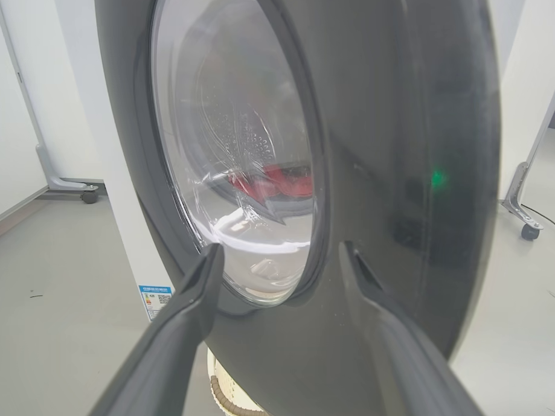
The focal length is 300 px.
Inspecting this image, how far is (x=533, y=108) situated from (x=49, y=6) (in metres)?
1.448

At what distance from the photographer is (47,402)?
429 millimetres

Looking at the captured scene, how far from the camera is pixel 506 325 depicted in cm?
69.9

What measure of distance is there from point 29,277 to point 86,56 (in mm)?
543

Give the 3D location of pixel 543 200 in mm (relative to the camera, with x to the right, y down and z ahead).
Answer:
(1097, -31, 1191)

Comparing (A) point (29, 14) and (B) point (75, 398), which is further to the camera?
(A) point (29, 14)

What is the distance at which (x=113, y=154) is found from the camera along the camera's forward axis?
1.411 feet

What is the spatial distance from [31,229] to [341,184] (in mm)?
986

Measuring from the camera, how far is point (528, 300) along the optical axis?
753 mm

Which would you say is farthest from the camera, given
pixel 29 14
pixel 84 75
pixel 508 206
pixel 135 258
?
pixel 508 206

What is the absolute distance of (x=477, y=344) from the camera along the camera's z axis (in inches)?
25.48

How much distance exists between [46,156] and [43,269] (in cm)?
50.4

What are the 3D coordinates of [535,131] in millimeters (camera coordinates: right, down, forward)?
(838, -250, 941)

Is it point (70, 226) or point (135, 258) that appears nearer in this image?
point (135, 258)

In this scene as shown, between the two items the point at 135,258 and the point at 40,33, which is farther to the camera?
the point at 40,33

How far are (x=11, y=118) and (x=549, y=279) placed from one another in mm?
1639

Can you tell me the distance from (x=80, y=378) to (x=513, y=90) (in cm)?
130.4

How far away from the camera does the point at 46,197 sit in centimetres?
97.9

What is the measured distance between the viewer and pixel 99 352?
20.34 inches

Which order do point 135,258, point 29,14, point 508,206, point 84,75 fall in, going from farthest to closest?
point 508,206
point 29,14
point 135,258
point 84,75

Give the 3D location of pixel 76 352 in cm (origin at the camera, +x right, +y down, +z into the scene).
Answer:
(-35.9, 25.9, 50.9)

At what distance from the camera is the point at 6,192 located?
857mm

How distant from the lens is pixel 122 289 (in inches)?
25.79
